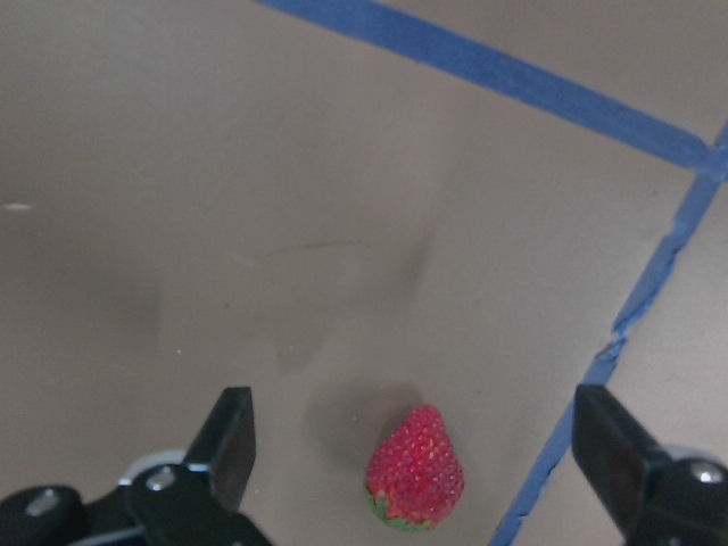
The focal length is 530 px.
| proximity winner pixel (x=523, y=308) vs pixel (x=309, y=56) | pixel (x=309, y=56) |
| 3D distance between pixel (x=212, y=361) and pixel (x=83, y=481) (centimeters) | 6 |
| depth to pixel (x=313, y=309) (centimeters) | 16 |
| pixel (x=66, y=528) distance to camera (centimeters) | 9 |
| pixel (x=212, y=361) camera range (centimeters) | 16 |
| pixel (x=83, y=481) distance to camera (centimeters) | 17 |
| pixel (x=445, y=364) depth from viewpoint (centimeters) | 18 |
